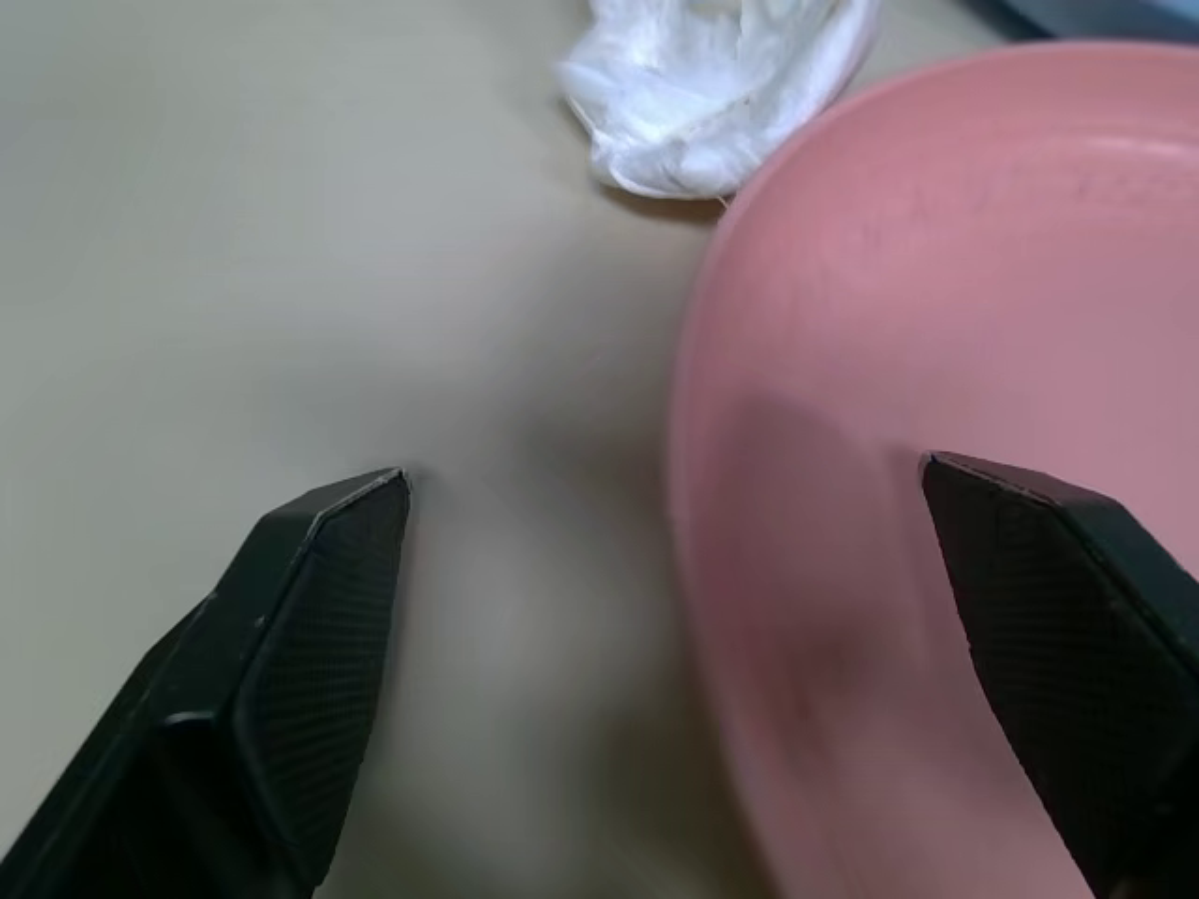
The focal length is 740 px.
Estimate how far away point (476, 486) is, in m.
0.12
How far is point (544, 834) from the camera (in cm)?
9.3
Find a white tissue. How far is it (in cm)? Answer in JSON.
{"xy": [684, 88], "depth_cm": 13.9}
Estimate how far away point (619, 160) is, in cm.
13.6
